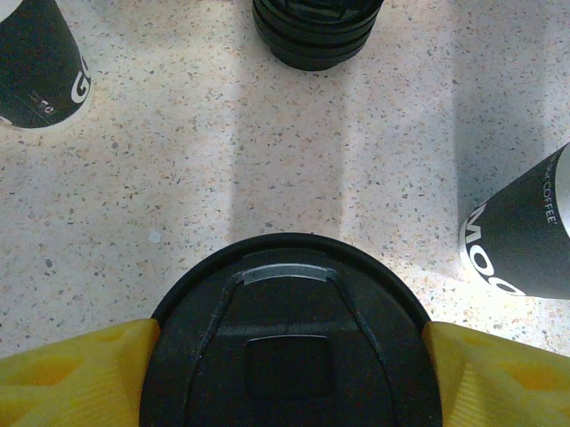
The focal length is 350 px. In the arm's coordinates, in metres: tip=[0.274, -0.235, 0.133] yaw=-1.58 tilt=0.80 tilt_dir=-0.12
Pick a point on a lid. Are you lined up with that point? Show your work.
Lid: at (287, 347)
Going straight down, the gripper lands at: (289, 340)
Error right in the picture ≈ -0.001 m
Error up in the picture ≈ -0.001 m
Picture right, in the arm's axes = (cos(yaw), sin(yaw)) = (cos(-1.58), sin(-1.58)) = (-0.009, -1.000)
Picture up, in the arm's axes = (-sin(yaw), cos(yaw)) = (1.000, -0.009)
Move = error right × picture right + error up × picture up = -0.001 × (-0.009, -1.000) + (-0.001) × (1.000, -0.009) = (-0.001, 0.001) m
New position = tip + move = (0.274, -0.235) + (-0.001, 0.001) = (0.273, -0.234) m
Length of the move = √((-0.001)² + 0.001²) = 0.001 m
Lined up (within 0.02 m)? 0.001 < 0.02, so yes
